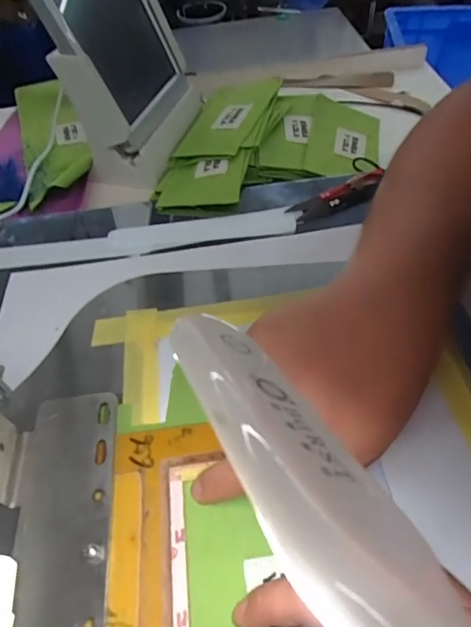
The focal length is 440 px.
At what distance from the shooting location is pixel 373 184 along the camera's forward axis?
0.42m

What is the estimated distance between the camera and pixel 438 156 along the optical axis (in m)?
0.34

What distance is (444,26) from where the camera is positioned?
0.86 metres

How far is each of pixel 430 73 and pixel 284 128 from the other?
303mm

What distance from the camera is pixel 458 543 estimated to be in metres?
0.25

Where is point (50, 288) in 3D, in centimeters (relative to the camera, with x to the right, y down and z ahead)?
(-15.3, -2.1, 36.5)

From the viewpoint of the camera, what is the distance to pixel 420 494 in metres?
0.27

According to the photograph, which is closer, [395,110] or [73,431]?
[73,431]

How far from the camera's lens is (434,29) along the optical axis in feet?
2.83

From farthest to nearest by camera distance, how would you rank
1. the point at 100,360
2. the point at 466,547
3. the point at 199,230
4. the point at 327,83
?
1. the point at 327,83
2. the point at 199,230
3. the point at 100,360
4. the point at 466,547

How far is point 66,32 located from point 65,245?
17.6 centimetres

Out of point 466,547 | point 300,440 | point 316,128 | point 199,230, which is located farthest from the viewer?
point 316,128

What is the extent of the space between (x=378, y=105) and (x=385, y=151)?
6.0 cm

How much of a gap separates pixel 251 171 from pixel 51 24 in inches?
8.36

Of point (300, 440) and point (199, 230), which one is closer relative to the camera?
point (300, 440)

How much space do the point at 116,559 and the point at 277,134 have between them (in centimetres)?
41.0

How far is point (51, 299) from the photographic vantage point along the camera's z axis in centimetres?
35.9

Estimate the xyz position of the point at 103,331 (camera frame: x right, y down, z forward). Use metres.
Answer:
(-0.101, 0.013, 0.335)

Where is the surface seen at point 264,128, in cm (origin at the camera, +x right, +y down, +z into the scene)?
(3.0, -19.0, 45.2)

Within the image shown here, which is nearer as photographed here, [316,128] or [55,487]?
[55,487]

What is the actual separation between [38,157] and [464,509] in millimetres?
524

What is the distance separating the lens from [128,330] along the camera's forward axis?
1.096 ft

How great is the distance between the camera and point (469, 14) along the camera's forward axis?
881mm
